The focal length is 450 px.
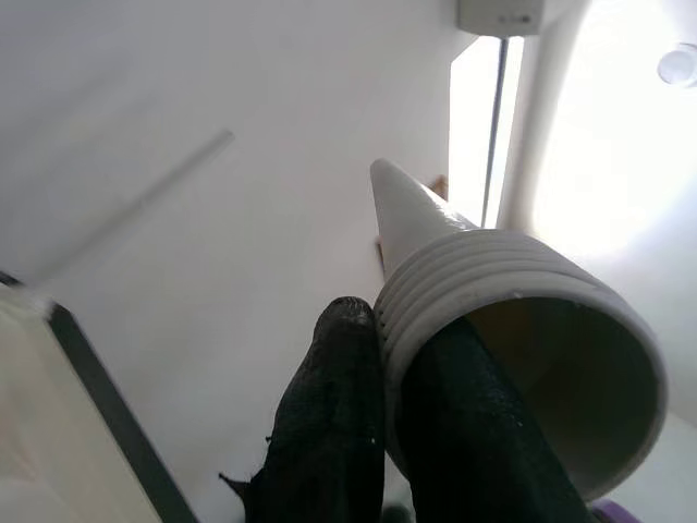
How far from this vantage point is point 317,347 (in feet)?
0.229

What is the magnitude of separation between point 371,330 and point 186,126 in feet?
2.858

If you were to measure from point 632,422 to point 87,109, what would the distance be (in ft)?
2.980

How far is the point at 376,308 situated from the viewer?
0.081 metres

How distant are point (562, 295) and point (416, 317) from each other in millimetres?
21

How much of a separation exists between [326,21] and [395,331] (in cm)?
95.5

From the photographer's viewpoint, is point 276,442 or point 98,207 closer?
point 276,442

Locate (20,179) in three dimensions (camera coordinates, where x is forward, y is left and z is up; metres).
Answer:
(0.768, 0.571, 0.141)

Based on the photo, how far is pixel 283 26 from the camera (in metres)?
0.847

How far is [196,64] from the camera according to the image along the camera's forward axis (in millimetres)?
805

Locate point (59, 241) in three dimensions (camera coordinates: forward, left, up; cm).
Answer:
(81.8, 53.7, 3.6)

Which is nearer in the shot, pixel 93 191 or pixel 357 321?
pixel 357 321

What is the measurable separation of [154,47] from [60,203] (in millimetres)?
323

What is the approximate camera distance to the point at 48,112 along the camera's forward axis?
0.757 meters

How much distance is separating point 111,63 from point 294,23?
336mm

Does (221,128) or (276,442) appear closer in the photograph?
(276,442)

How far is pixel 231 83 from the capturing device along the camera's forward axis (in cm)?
84.7

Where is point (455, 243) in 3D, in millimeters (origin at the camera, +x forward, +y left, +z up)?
(79, -18, 3)

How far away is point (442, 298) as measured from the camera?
2.67 inches

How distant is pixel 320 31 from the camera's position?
0.891 metres

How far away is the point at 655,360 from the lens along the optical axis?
67mm
